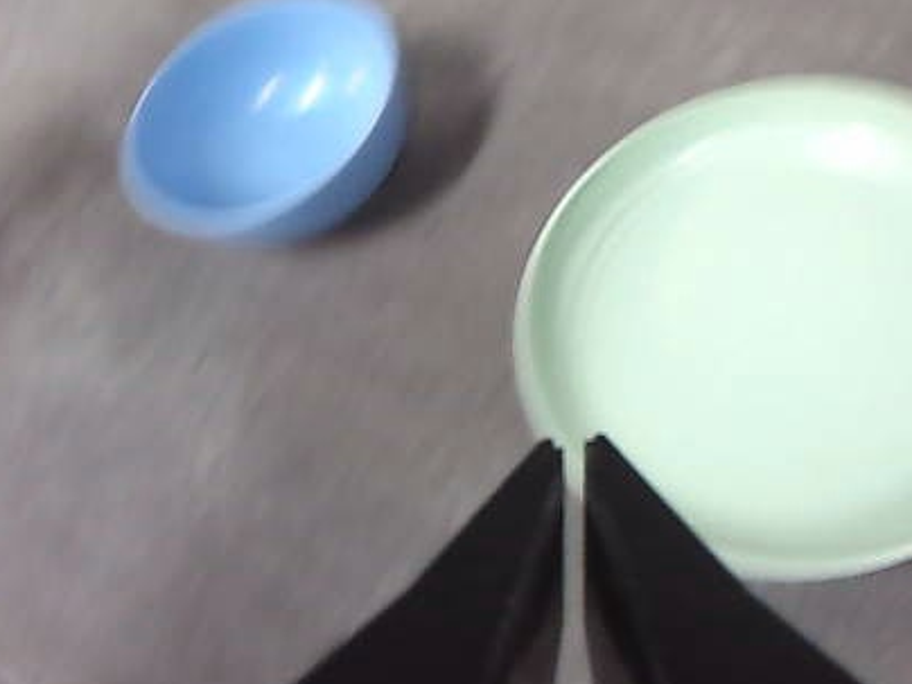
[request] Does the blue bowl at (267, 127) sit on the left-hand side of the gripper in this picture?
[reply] Yep.
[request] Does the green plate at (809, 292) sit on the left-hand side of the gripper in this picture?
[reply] Nope.
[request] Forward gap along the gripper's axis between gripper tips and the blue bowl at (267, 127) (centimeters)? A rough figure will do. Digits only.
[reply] 40
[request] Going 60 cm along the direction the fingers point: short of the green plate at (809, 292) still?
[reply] Nope.
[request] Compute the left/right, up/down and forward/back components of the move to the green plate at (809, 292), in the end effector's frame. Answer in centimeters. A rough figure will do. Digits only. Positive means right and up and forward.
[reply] 9, -9, 25
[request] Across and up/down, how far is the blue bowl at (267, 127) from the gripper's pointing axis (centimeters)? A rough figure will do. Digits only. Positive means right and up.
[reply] -15, -7
